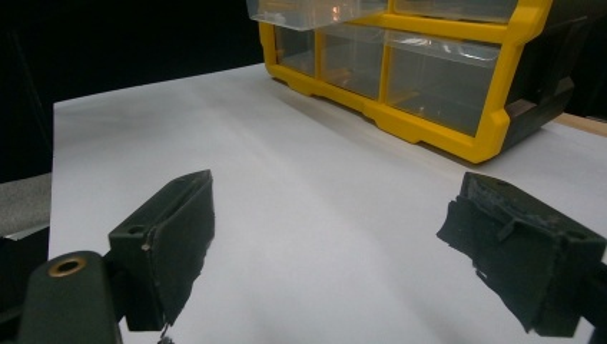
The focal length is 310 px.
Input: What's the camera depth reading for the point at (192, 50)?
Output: About 775 millimeters from the camera.
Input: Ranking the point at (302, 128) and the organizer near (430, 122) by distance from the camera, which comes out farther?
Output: That would be the point at (302, 128).
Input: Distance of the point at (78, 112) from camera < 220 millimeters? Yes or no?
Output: No.
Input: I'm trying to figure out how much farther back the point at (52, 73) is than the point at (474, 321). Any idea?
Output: Roughly 515 millimeters farther from the camera.
